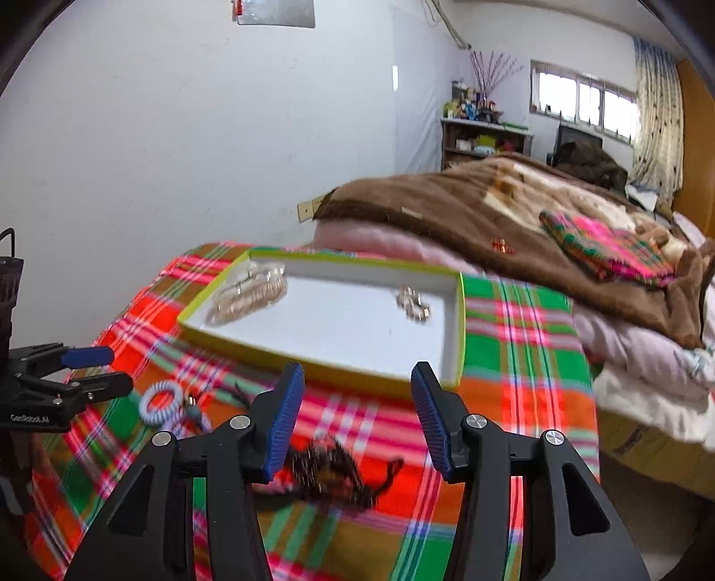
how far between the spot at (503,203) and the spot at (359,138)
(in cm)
roughly 100.3 centimetres

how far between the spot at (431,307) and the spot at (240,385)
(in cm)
roughly 20.7 centimetres

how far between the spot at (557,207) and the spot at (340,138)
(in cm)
roughly 103.7 centimetres

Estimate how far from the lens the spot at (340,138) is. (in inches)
roughly 47.6 inches

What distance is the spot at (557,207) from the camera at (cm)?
roughly 64.7 centimetres

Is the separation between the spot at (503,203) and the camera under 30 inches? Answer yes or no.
yes

